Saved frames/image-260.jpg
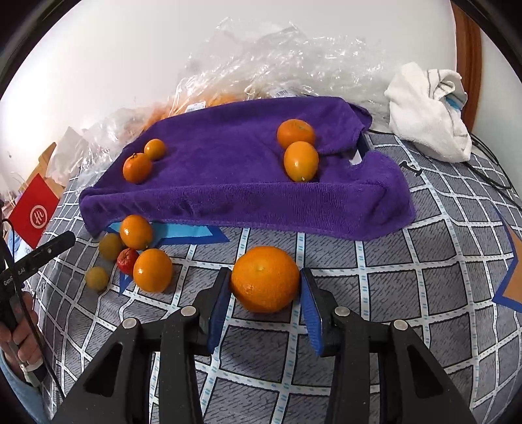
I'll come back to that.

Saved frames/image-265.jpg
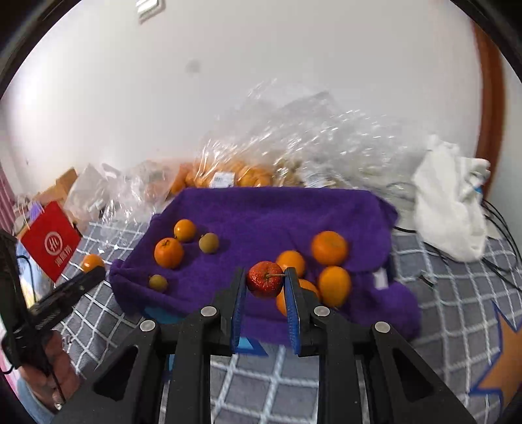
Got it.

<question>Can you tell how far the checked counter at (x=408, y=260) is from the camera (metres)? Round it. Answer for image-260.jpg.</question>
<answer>0.11</answer>
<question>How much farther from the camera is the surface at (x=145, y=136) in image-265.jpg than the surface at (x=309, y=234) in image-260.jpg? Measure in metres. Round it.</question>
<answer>0.32</answer>
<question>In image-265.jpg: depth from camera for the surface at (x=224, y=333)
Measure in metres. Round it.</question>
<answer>0.07</answer>
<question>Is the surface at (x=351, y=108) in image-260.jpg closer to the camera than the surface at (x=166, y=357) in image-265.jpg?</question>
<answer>no</answer>
